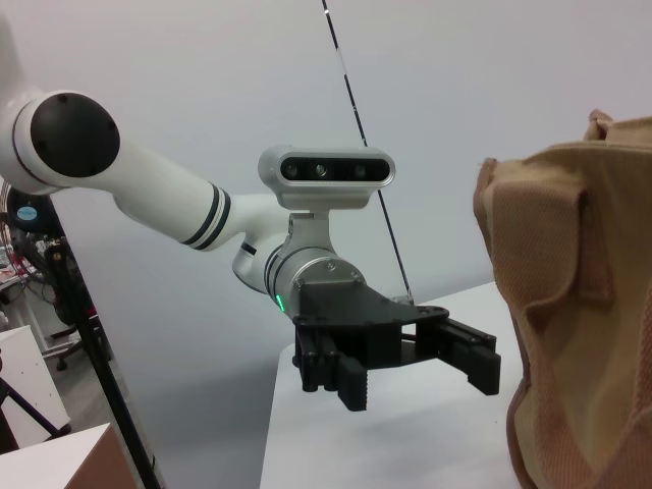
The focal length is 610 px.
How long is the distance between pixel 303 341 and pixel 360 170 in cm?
15.3

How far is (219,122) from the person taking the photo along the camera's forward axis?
800mm

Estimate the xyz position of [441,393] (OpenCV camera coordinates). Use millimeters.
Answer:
(100, 137, 572)

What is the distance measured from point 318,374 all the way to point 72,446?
99.4 cm

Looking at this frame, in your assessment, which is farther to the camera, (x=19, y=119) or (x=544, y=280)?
(x=19, y=119)

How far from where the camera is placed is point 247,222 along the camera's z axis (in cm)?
56.5

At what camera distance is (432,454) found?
0.480 m

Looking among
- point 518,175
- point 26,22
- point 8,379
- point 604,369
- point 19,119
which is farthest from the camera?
point 8,379

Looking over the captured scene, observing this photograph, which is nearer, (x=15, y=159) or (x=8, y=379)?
(x=15, y=159)

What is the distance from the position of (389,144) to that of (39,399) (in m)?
2.483

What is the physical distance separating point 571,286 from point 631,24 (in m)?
0.614

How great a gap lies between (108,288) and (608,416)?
26.66 inches

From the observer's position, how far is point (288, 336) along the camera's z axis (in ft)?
2.755

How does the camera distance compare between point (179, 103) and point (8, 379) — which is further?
point (8, 379)

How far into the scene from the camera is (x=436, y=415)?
53.7 centimetres

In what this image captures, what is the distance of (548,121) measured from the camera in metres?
0.807

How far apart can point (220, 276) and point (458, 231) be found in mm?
326

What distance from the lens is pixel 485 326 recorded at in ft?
2.274

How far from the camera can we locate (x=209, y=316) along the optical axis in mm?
828

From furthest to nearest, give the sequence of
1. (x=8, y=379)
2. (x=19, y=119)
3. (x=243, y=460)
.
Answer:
(x=8, y=379) > (x=243, y=460) > (x=19, y=119)

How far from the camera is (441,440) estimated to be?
49.6 centimetres

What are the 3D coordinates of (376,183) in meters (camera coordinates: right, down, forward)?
(0.033, -0.047, 0.465)

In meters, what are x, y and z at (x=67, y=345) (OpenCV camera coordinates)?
(-1.681, 0.634, 3.948)
